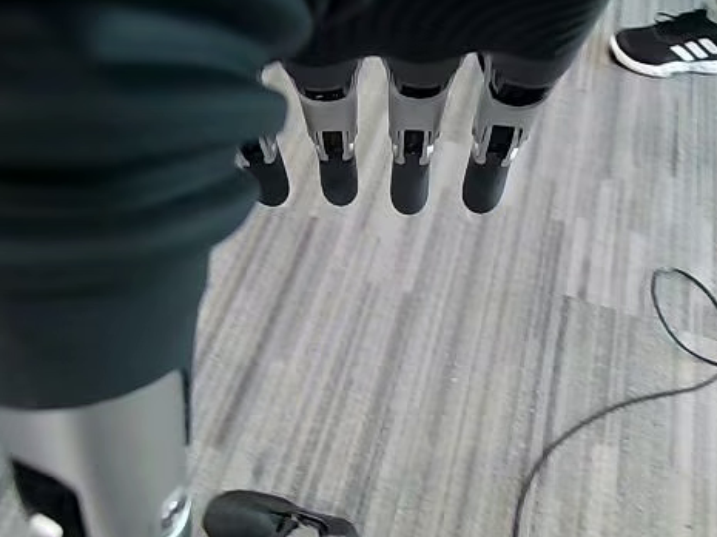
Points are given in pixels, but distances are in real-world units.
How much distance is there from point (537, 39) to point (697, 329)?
794 millimetres

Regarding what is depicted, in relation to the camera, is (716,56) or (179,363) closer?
(179,363)

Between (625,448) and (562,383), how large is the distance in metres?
0.115

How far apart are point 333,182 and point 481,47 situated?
0.099 m

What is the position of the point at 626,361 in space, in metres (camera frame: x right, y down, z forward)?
(0.383, 0.133, 0.678)

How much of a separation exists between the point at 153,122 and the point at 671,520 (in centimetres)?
76.3

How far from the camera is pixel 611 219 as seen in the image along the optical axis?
78.3cm

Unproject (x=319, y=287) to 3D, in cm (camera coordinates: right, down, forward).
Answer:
(-5.7, 2.8, 70.5)

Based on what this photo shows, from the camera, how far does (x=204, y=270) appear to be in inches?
2.46

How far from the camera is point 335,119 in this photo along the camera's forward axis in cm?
14.4

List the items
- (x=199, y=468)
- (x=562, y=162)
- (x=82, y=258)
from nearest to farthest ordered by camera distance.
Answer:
(x=82, y=258) < (x=199, y=468) < (x=562, y=162)

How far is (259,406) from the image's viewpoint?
623 mm

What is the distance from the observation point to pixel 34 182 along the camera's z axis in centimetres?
4.3

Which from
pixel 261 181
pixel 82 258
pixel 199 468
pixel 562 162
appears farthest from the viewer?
pixel 562 162

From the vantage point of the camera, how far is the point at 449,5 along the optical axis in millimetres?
76

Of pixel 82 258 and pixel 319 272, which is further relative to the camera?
pixel 319 272

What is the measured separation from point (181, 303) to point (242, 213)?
0.014 meters

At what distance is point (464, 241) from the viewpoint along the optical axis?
0.752 metres

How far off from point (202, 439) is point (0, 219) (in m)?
0.621

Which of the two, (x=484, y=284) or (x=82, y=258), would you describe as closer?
(x=82, y=258)

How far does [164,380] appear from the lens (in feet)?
0.199

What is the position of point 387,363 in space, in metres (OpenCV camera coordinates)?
(0.040, 0.131, 0.659)

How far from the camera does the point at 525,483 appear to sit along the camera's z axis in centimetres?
59.8
